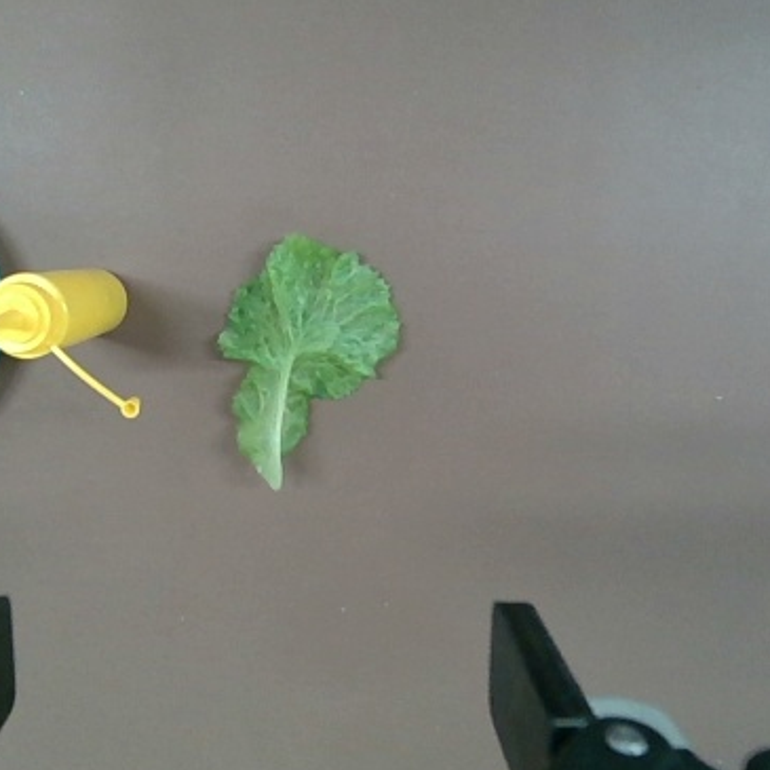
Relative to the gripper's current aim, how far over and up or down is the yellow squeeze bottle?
left 13.4 cm, up 3.2 cm

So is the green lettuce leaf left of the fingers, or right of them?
right

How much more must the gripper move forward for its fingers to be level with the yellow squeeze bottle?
28.3 cm

